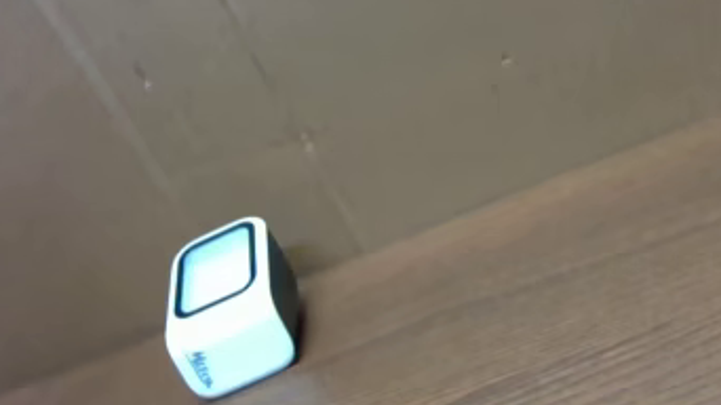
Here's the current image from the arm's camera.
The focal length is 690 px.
Depth-wise, of the spot at x=551, y=275 and the spot at x=376, y=20, the nearer is the spot at x=551, y=275.
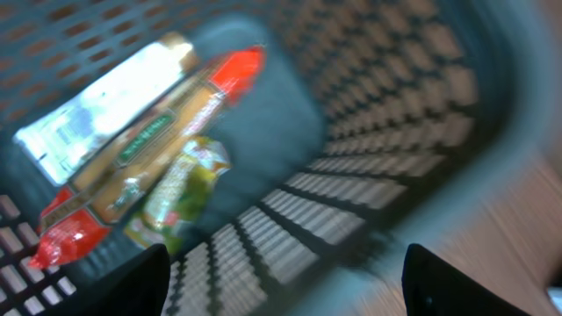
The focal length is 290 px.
Depth-wise, of the spot at x=146, y=229 and the spot at x=505, y=208, the nearer is the spot at x=146, y=229.
